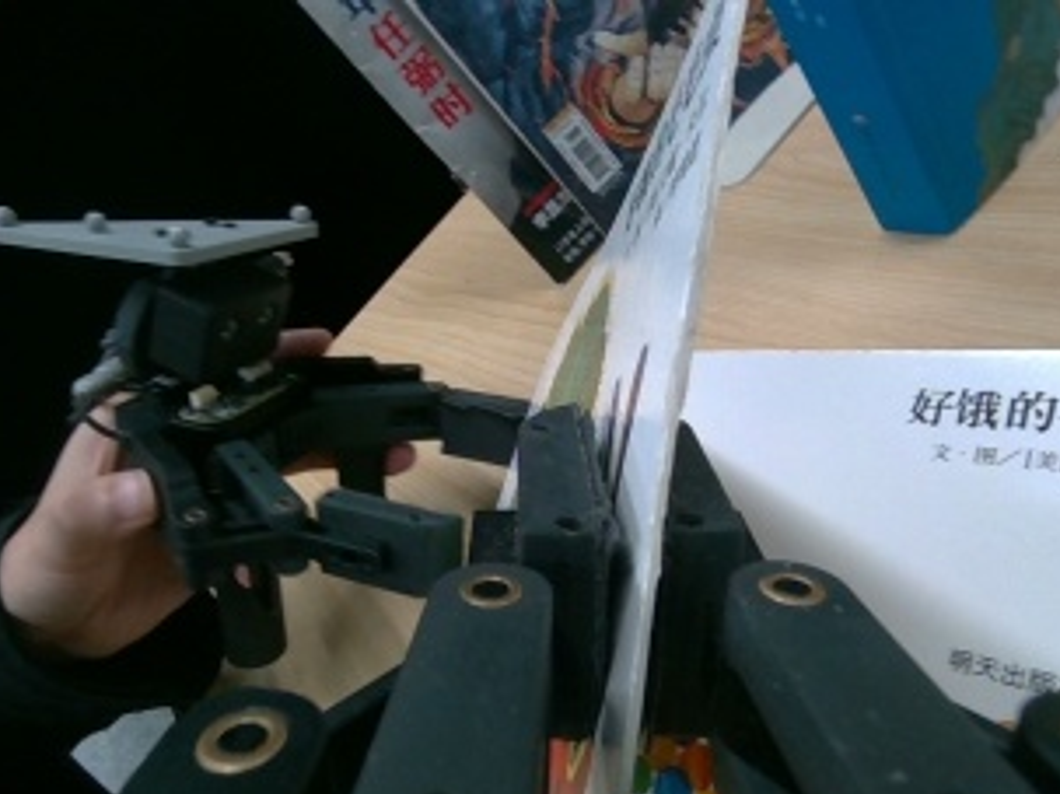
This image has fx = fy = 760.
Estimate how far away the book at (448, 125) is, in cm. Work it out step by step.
True size ≈ 3.4 cm
Endpoints: (426, 146), (481, 96)
Apparent size = sqrt((481 - 426)^2 + (146 - 96)^2) = 74 px
Depth = focal length * true size / apparent size = 760 * 3.4 / 74 = 34.9 cm
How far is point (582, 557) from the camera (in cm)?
7.6
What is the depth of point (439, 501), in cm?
34.4
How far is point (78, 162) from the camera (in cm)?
73.7
